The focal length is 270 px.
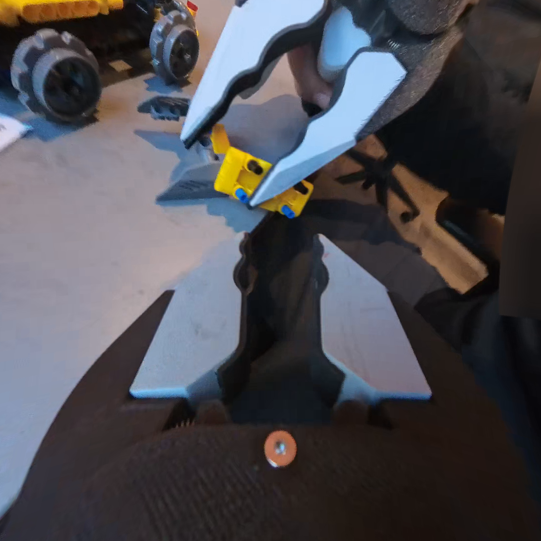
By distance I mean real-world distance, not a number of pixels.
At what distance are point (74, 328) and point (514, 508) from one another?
13.3cm

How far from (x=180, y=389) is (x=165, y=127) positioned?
164mm

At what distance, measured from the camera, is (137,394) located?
2.57 inches

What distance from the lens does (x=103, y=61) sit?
15.3cm

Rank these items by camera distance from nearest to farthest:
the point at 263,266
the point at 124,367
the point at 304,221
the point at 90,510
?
the point at 90,510, the point at 124,367, the point at 263,266, the point at 304,221

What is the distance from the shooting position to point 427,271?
1.127 ft

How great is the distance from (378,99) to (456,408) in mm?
135

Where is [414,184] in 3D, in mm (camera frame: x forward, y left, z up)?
(1558, -876, 522)

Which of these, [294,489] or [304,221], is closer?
[294,489]

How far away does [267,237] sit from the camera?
171 millimetres

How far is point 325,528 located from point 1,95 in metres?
0.21

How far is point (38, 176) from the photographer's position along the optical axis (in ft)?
0.42

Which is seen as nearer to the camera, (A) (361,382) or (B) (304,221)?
(A) (361,382)

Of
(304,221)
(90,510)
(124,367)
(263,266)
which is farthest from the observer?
(304,221)

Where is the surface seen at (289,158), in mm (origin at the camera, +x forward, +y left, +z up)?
(131, -10, 56)

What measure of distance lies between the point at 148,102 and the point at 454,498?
0.21m

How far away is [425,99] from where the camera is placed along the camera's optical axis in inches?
8.56

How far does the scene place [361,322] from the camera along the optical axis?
81 mm

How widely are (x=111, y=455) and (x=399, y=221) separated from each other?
1.56 metres

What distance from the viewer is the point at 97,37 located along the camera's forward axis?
0.15 meters

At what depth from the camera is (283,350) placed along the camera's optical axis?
14.5 centimetres

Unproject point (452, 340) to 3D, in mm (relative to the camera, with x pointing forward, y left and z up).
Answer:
(200, -140, -53)
